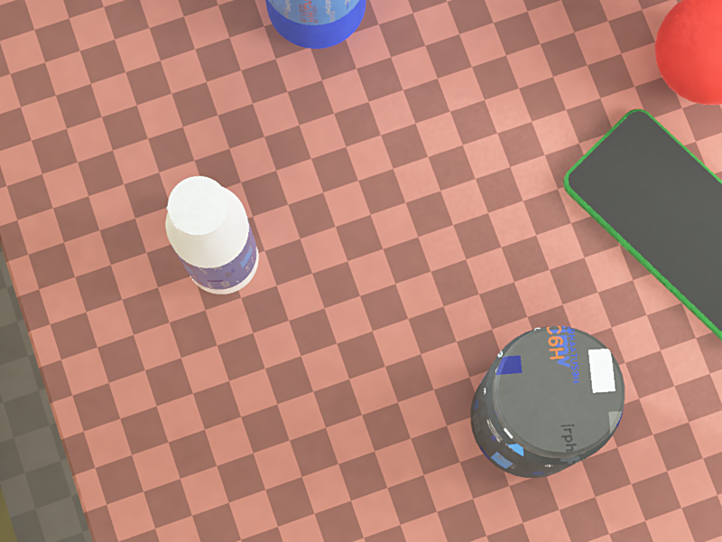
Who is nearer to the camera, the surface at (498, 211) or the jar seen at (548, 402)?

The jar seen at (548, 402)

Who is nearer to the camera, the surface at (567, 320) or the bottle seen at (211, 235)?

The bottle seen at (211, 235)

Who is nearer to the camera, the surface at (430, 15) or the surface at (616, 370)?

The surface at (616, 370)

What is the direct line distance between the bottle seen at (211, 235) and the surface at (567, 320)? No need to be exact.

Approximately 230 mm

What's the depth of the surface at (686, 20) in this frame? No need to be exact.

Approximately 846 mm

Range to the surface at (301, 4)? No need to be exact.

Approximately 831 mm

